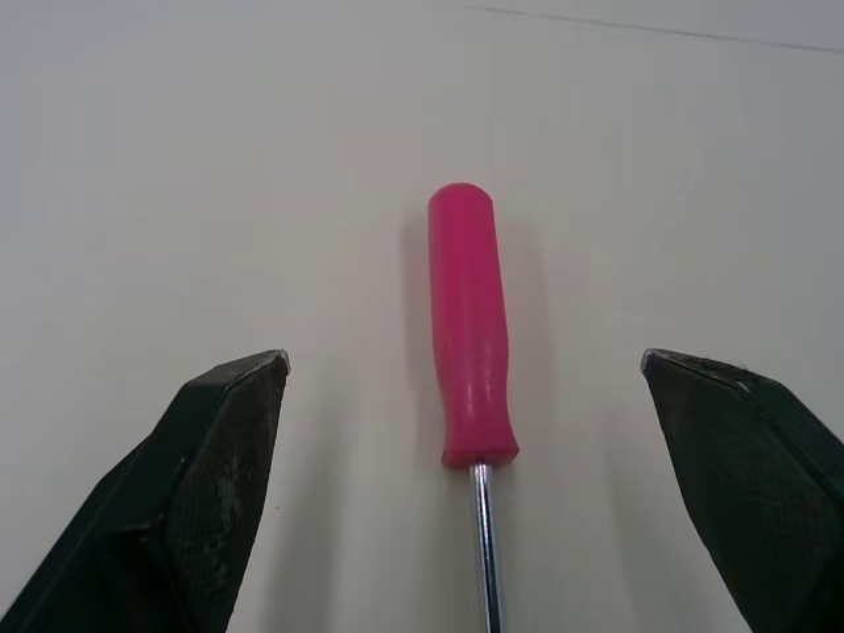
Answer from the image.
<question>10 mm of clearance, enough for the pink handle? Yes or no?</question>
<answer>No</answer>
